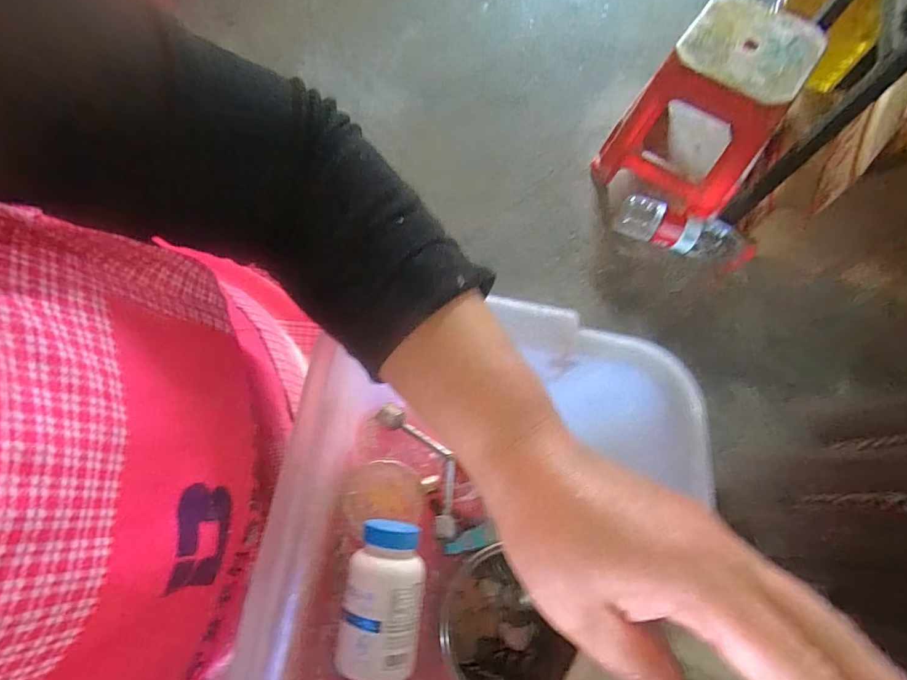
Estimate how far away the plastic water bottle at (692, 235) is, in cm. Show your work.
Endpoints: (616, 209), (753, 255)
Real span ≈ 35.2 cm
Span in pixels = √((753 − 616)² + (255 − 209)²) = 145 px
Focal length ≈ 460 px
Distance = focal length × real span / span in pixels = 460 × 35.2 / 145 = 111.7 cm
